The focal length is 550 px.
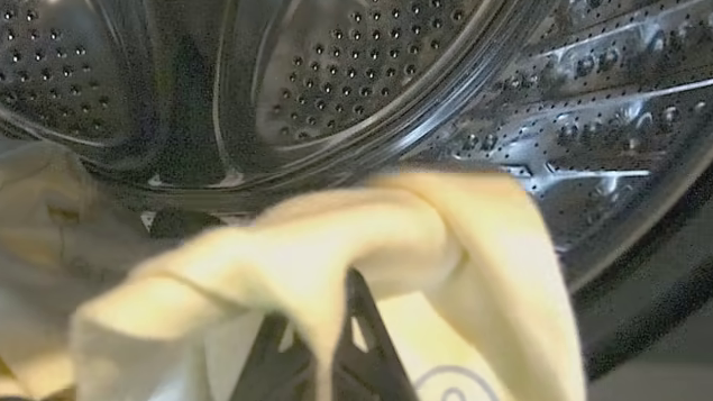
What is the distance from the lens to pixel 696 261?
0.15 metres

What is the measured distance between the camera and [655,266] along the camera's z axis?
6.27 inches

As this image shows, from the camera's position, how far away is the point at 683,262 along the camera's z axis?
0.497 feet

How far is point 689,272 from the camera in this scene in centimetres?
14.9

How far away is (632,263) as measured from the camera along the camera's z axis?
16.6cm
